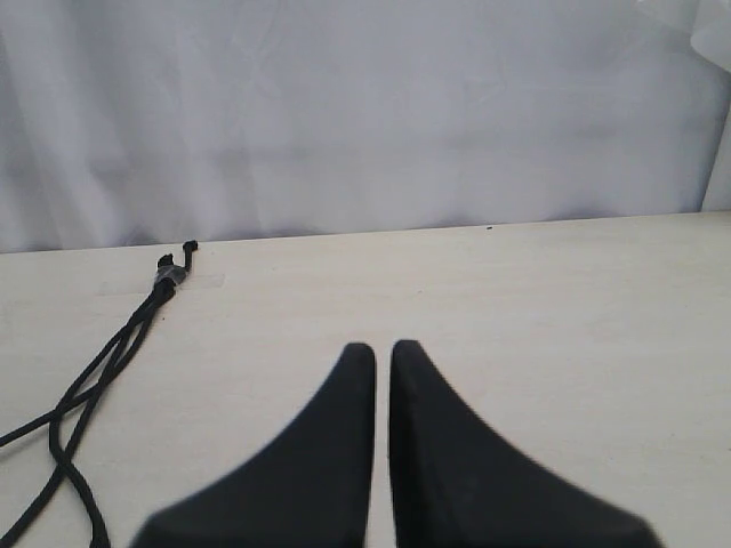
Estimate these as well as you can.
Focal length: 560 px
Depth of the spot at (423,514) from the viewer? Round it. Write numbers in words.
six centimetres

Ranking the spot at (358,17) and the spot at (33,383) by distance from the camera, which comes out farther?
the spot at (358,17)

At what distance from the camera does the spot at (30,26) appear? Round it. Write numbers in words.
sixty-four centimetres

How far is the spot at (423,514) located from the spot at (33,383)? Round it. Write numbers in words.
fifty-two centimetres

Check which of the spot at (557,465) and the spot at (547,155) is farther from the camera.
the spot at (547,155)

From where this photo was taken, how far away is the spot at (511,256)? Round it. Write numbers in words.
sixty-five centimetres

